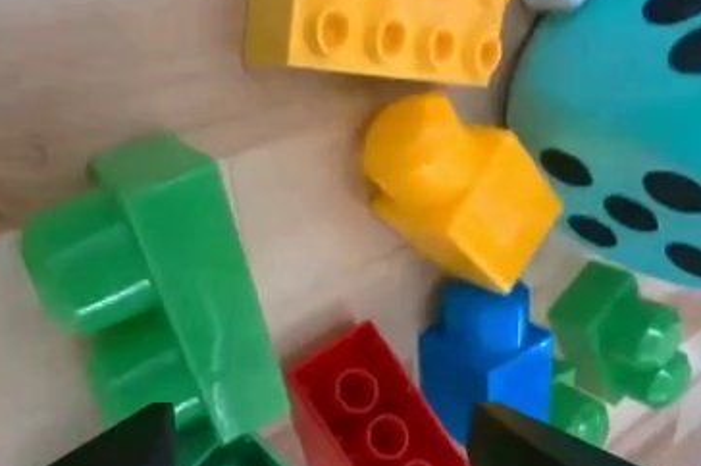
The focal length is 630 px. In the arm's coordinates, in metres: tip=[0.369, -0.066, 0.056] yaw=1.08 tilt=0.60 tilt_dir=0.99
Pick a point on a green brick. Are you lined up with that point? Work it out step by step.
Green brick: at (160, 287)
Spot straight below the gripper: (235, 362)
Gap right in the picture ≈ -0.015 m
Gap up in the picture ≈ 0.020 m
Picture right, in the arm's axes = (cos(yaw), sin(yaw)) = (cos(1.08), sin(1.08)) = (0.471, 0.882)
Picture up, in the arm's axes = (-sin(yaw), cos(yaw)) = (-0.882, 0.471)
Move = gap right · picture right + gap up · picture up = -0.015 · (0.471, 0.882) + 0.020 · (-0.882, 0.471) = (-0.025, -0.004) m
Goal = tip + move = (0.369, -0.066) + (-0.025, -0.004) = (0.344, -0.070) m
Distance to move = √((-0.025)² + (-0.004)²) = 0.025 m
Lined up (within 0.02 m)? 0.025 ≥ 0.02, so no
